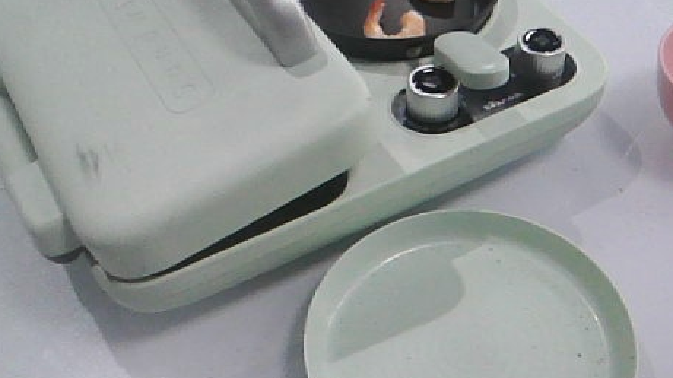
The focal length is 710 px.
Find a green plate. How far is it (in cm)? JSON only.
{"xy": [450, 304], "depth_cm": 43.2}
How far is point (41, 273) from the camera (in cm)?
44.3
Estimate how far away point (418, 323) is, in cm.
42.3
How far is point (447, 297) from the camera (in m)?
0.435
